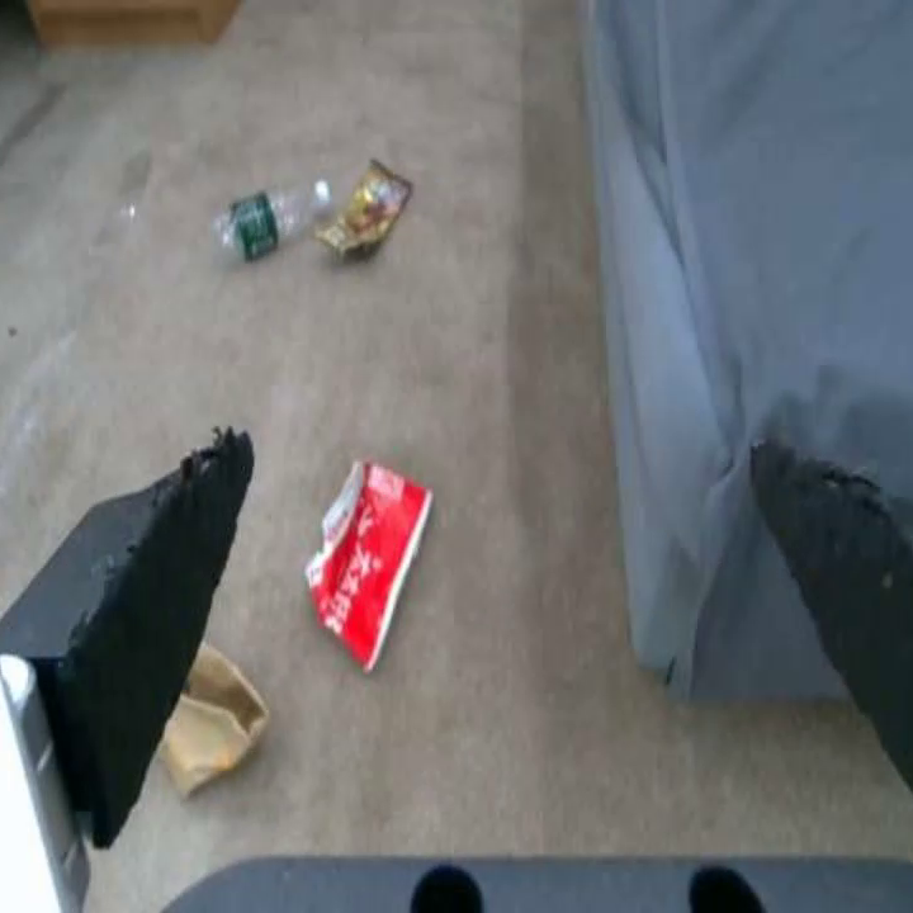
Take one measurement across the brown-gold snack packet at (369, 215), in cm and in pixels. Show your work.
Physical span ≈ 7.9 cm
Edges: (350, 200), (388, 230)
Apparent span = √((388 - 350)² + (230 - 200)²) = 48 px
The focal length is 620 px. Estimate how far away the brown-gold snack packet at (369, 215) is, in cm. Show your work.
Distance from the camera = focal length · physical span / apparent span = 620 · 7.9 / 48 = 102.0 cm
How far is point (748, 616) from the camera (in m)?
0.35
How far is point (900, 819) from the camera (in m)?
0.50
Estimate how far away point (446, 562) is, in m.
0.65
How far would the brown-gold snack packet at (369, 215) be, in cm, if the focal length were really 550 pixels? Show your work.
Distance from the camera = focal length · physical span / apparent span = 550 · 7.9 / 48 = 90.5 cm
